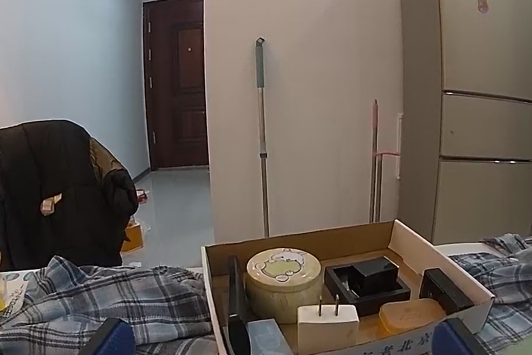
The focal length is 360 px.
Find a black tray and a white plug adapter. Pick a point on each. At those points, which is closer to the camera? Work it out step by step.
Black tray: pixel (367, 286), depth ≈ 33.2 cm
White plug adapter: pixel (327, 327), depth ≈ 25.4 cm
Depths: 25.4 < 33.2
Closer to the camera: white plug adapter
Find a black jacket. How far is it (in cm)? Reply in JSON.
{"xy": [52, 190], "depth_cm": 118.7}
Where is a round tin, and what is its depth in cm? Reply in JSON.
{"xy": [283, 281], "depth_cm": 30.9}
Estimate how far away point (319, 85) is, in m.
1.606
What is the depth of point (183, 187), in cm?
361.5
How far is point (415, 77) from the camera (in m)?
1.422
